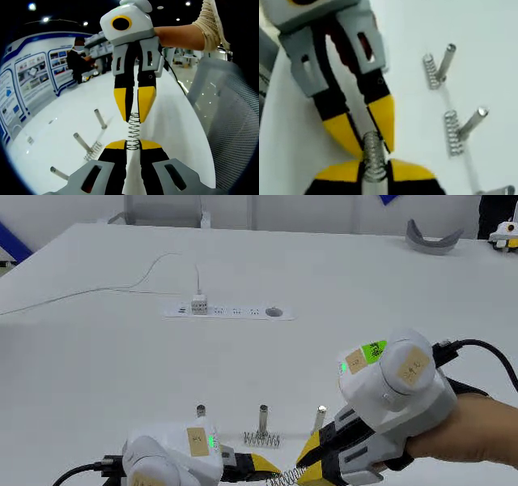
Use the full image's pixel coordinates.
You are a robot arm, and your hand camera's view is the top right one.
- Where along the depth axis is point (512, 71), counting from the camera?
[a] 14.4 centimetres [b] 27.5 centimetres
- b
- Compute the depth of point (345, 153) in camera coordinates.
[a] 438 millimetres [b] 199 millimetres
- b
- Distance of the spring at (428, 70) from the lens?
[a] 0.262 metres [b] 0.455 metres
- a
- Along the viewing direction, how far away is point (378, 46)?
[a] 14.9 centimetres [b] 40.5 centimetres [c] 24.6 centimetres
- a
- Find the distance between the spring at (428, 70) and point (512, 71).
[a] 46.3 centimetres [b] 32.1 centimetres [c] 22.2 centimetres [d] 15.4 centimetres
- d
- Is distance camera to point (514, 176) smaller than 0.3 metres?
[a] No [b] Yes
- b
